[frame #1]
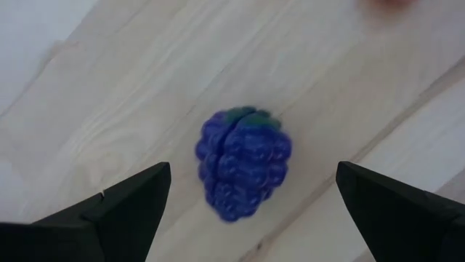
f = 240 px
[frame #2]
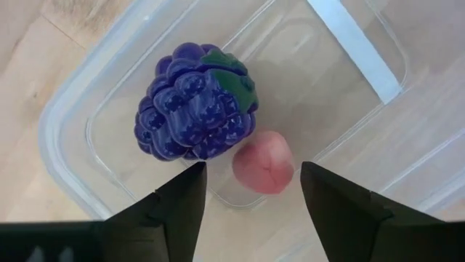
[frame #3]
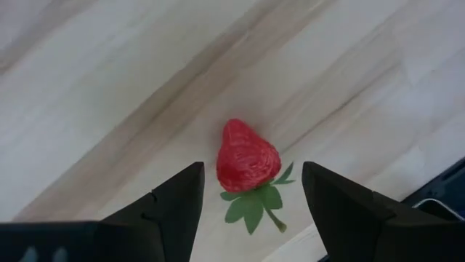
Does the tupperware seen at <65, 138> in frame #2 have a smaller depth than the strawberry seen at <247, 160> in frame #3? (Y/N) N.
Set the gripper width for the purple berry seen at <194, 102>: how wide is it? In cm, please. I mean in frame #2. 4.8 centimeters.
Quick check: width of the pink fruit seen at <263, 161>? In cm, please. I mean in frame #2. 3.0 centimeters.
